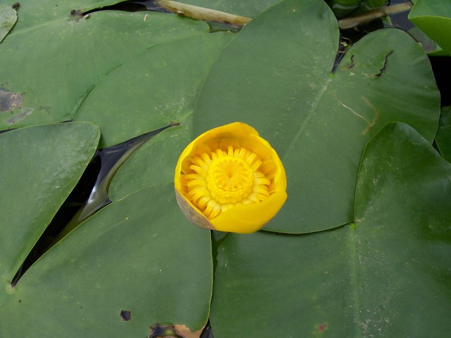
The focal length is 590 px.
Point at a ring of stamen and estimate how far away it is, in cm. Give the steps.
Pixel: (225, 181)
Opposite edges: (187, 187), (264, 174)
Apparent size = √((264 - 187)² + (187 - 174)²) = 78 px
Real size ≈ 2.9 cm
Depth = focal length · real size / apparent size = 590 · 2.9 / 78 = 21.9 cm
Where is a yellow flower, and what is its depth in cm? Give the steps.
Pixel: (230, 179)
Opposite edges: (177, 164), (286, 196)
Apparent size = √((286 - 177)² + (196 - 164)²) = 114 px
Real size ≈ 4.2 cm
Depth = focal length · real size / apparent size = 590 · 4.2 / 114 = 21.7 cm
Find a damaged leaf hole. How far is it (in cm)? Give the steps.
Pixel: (384, 65)
Opposite edges: (377, 77), (392, 50)
Apparent size = √((392 - 377)² + (77 - 50)²) = 31 px
Real size ≈ 1.3 cm
Depth = focal length · real size / apparent size = 590 · 1.3 / 31 = 24.7 cm
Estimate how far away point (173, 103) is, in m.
0.27
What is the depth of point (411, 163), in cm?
23.8
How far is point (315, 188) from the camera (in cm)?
24.1
